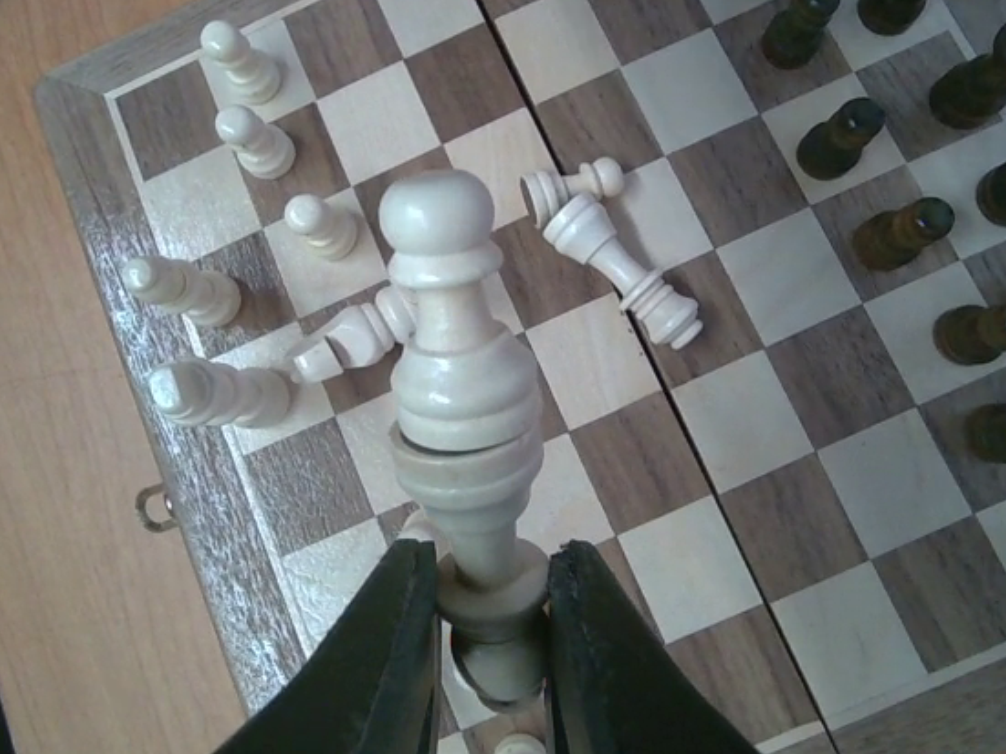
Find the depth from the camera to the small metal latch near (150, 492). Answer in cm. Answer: 21.7cm.
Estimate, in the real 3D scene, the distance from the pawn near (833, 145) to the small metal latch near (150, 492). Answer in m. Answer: 0.218m.
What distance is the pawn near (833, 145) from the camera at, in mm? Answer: 185mm.
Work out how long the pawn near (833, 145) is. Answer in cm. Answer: 2.7cm.
